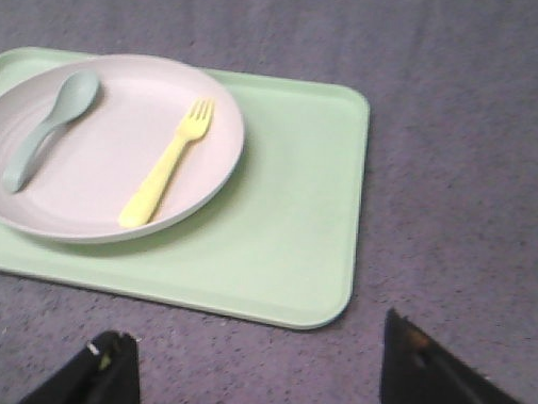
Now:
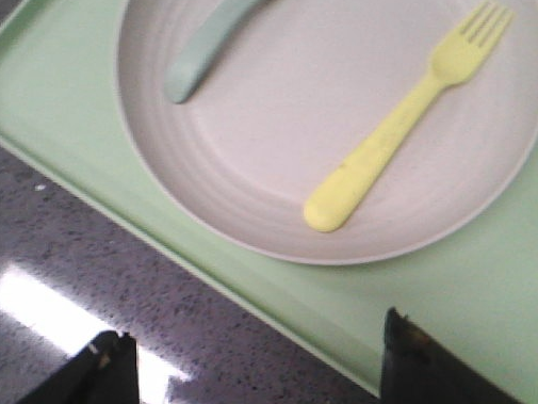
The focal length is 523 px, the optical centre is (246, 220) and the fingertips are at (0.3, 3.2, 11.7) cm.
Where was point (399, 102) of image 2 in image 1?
[163, 152]
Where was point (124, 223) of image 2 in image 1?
out of view
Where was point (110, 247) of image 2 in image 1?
out of view
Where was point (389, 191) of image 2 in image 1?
[174, 198]
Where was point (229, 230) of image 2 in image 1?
[74, 249]
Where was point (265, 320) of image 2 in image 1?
[112, 297]
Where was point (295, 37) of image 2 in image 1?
[90, 142]
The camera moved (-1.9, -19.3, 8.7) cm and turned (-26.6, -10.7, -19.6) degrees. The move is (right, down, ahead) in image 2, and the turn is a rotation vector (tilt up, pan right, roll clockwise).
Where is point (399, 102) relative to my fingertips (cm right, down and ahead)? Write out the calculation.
Match in image 1: (163, 152)
Lens distortion: small
Corrected for the turn = (163, 152) rotated by (26.6, 10.7, 19.6) degrees = (335, -139)
Parallax in y = -139 - 102 = -241 px
Pixels from centre = -139 - 220 = -359 px
Depth = (focal length * move down - pixels from centre * move ahead) / parallax = (523 * (-19.3) - (-359) * 8.7) / (-241) = (-10093.9 - (-3123.3)) / (-241) = -6970.6 / (-241) = 28.9 cm
Right of the camera = (x - centre x) * depth / focal length = (399 - 246) * 28.9 / 523 = 8.5 cm
Down from the camera = (y - centre y) * depth / focal length = (102 - 220) * 28.9 / 523 = -6.5 cm
From the fingertips = (right, down, depth) - fingertips = (8.5, -6.5, 28.9) - (0.3, 3.2, 11.7) = (8.2, -9.7, 17.2) cm
Between the fingers? no
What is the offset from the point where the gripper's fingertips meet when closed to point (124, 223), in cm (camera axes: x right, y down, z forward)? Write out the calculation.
Match in image 1: out of view, so can't triangulate
Depth ≈ 27.1 cm
Right of the camera = (x - centre x) * depth / focal length = (124 - 246) * 27.1 / 523 = -6.3 cm
Down from the camera = (y - centre y) * depth / focal length = (223 - 220) * 27.1 / 523 = 0.2 cm
From the fingertips = (right, down, depth) - fingertips = (-6.3, 0.2, 27.1) - (0.3, 3.2, 11.7) = (-6.6, -3.0, 15.4) cm
Between the fingers? no
